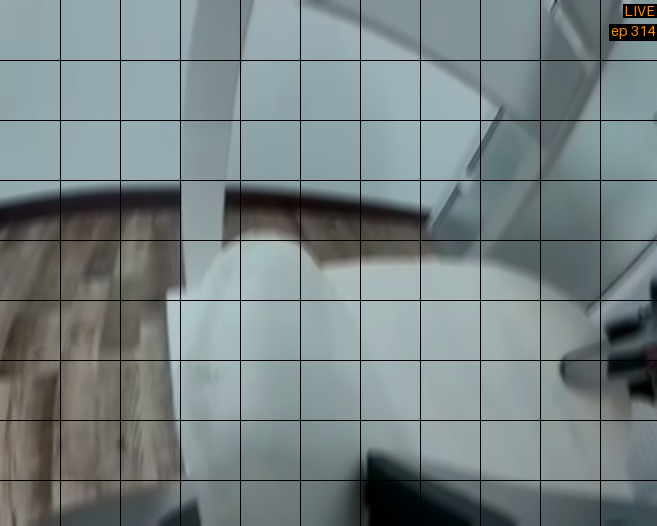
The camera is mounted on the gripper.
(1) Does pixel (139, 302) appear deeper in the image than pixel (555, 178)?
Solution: No
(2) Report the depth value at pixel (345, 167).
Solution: Approx. 126.8 centimeters
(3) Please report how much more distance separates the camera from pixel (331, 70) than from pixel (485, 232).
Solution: Approx. 61.5 centimeters
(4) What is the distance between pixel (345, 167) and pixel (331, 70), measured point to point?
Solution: Approx. 42.5 centimeters
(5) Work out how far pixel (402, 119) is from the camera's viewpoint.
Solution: Approx. 118.7 centimeters
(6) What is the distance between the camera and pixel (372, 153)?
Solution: Approx. 125.9 centimeters
